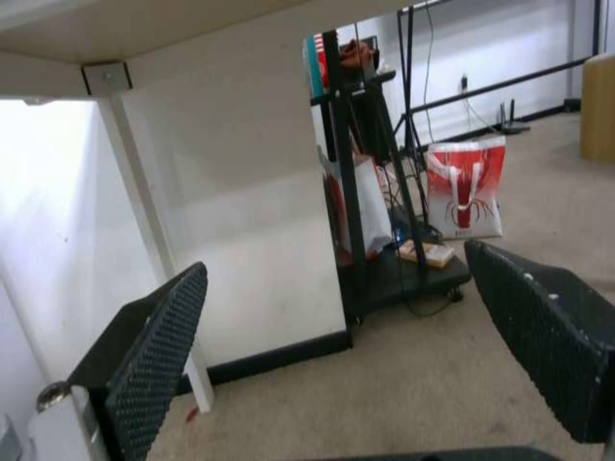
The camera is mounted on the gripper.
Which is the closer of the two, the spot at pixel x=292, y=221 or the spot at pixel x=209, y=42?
The spot at pixel x=209, y=42.
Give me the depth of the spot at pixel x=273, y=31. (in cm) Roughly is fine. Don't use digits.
Sixty-three centimetres.
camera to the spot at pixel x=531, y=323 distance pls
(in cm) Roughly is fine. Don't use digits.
Nine centimetres.
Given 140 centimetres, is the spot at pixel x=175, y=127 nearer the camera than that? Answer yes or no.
Yes.
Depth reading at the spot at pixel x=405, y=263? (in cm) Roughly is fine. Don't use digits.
One hundred twelve centimetres.
